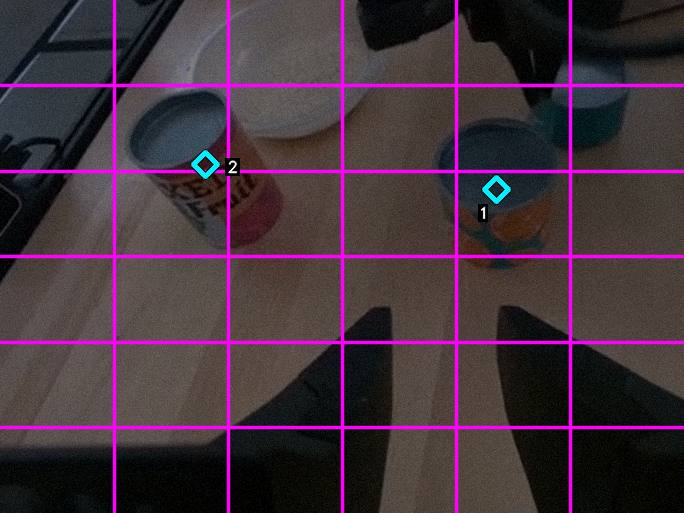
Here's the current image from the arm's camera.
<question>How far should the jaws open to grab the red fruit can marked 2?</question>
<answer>6cm</answer>
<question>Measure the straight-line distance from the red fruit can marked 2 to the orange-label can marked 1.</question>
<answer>16cm</answer>
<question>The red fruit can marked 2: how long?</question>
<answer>10cm</answer>
